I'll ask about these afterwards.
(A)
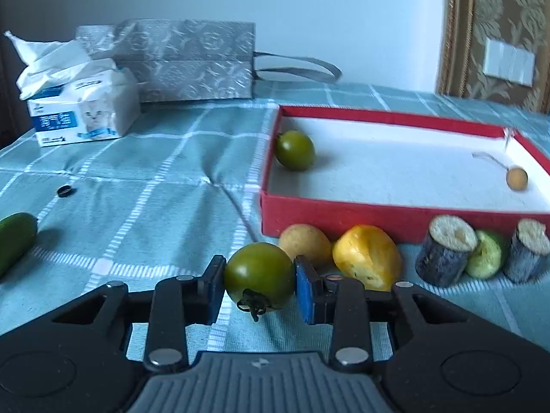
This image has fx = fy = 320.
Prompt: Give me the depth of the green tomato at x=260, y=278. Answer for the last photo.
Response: around 0.126 meters

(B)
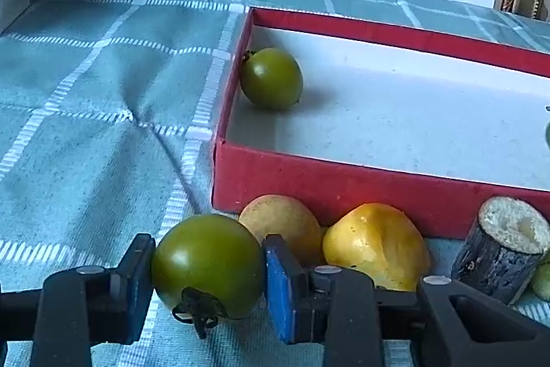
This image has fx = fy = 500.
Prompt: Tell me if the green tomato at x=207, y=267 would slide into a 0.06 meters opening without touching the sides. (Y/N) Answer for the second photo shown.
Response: Y

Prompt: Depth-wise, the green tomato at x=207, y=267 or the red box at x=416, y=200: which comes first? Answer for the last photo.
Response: the green tomato

